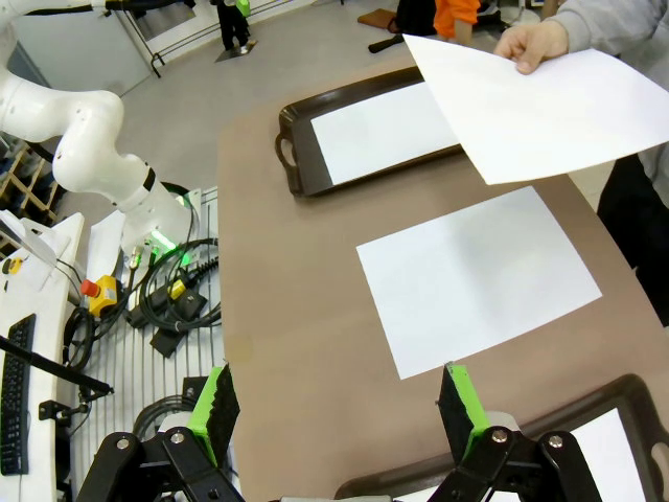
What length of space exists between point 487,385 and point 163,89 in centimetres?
378.3

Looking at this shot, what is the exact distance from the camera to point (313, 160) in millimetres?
676

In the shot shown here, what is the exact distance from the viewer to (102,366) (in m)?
0.734

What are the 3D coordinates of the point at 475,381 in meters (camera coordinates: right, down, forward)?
(0.166, 0.143, 0.413)

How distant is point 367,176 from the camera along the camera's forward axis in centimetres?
59.3

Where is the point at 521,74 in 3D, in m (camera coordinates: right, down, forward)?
(0.209, -0.210, 0.353)

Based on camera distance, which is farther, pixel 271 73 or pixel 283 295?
pixel 271 73

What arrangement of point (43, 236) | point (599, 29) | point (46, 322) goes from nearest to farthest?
1. point (599, 29)
2. point (46, 322)
3. point (43, 236)

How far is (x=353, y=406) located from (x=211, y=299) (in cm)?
43.2

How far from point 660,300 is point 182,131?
289.7 centimetres

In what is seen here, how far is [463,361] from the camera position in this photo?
16.93 inches

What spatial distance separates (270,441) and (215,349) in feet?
0.975

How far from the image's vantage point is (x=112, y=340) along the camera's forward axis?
762 mm

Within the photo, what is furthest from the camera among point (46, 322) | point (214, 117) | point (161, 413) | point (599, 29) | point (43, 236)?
point (214, 117)

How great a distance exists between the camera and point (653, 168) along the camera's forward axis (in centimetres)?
44.5

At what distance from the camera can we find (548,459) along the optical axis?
0.257ft

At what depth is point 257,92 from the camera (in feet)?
8.336

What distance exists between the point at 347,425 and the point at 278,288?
0.741ft

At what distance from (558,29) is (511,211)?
27.6cm

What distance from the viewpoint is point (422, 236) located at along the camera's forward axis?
1.762 ft

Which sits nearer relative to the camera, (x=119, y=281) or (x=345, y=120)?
(x=345, y=120)

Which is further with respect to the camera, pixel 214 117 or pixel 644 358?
pixel 214 117

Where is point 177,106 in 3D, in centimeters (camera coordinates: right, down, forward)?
(-134.8, -131.7, 283.2)
